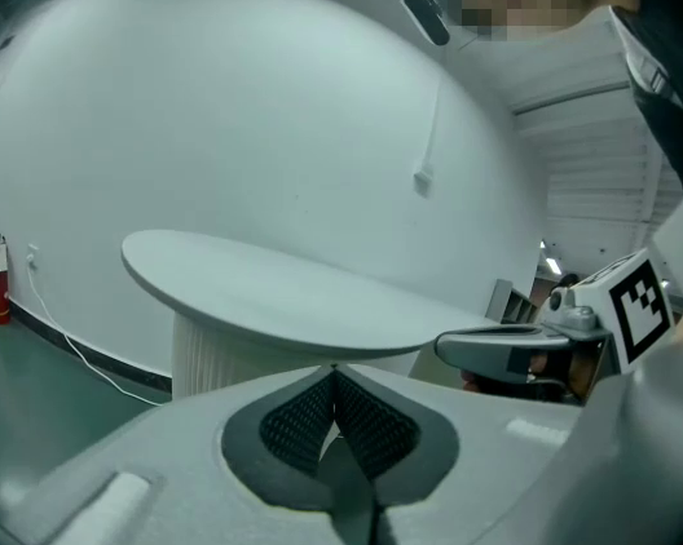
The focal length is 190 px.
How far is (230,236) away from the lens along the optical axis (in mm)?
637

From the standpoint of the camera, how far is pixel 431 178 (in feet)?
2.772

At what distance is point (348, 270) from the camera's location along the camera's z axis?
0.820m

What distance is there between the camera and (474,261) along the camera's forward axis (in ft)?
3.696

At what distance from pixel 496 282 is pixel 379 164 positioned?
1265mm

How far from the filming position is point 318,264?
74.3 cm

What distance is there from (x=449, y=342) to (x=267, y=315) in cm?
12.9

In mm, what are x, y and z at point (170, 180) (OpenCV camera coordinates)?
(-609, -328, 520)

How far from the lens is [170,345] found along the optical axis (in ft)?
2.005

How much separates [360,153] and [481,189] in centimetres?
89.4

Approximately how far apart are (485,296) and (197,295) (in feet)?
5.375

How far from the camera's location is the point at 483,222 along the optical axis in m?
1.106

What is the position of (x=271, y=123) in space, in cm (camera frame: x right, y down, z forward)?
(-26.5, -56.4, 60.5)

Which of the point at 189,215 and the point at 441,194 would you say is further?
the point at 441,194

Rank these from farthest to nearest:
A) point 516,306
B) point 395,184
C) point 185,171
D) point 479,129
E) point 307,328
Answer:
point 516,306 > point 479,129 > point 395,184 > point 185,171 > point 307,328

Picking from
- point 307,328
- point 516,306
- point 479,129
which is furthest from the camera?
point 516,306

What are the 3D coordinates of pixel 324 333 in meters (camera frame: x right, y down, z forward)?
(-0.012, 0.044, 0.135)

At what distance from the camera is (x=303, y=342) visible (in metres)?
0.114

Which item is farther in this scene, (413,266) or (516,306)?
(516,306)

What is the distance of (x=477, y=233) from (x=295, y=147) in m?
1.166

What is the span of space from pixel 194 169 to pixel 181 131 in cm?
17.2

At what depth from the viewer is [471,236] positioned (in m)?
1.078

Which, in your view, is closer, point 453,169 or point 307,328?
point 307,328
